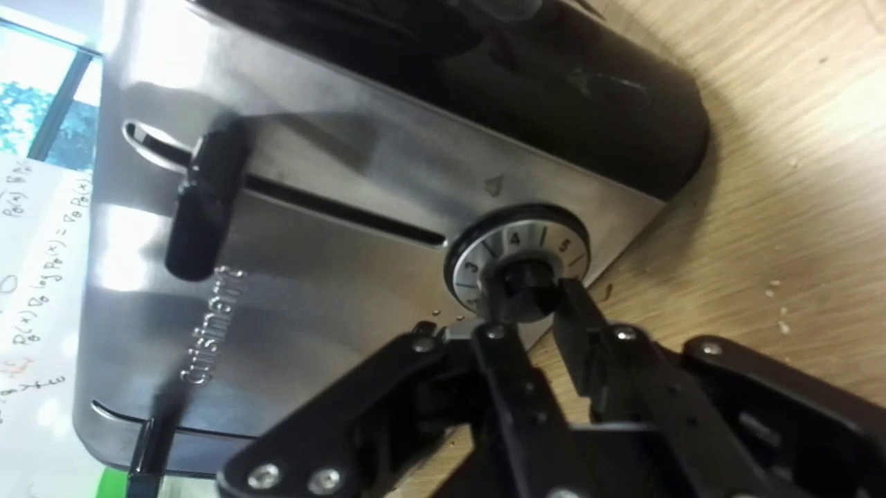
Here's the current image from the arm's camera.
Judging from the image, the black stub at <213, 177> is about 3.8cm long.
Between the toaster at <364, 147> and the black stub at <213, 177>, the one closer to the camera is the black stub.
